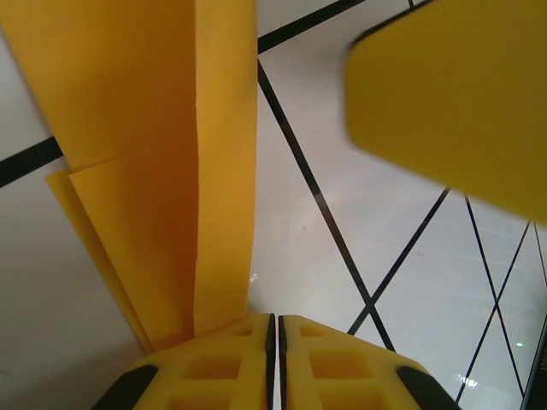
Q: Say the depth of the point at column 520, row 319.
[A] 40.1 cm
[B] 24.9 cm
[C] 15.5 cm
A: [B]
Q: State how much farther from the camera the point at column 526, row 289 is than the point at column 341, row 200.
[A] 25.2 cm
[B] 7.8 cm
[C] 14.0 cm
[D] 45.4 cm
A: [C]
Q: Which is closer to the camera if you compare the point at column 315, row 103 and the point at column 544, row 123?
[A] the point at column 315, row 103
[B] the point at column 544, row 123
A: [B]
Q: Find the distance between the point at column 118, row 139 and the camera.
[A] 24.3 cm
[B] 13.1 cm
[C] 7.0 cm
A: [C]
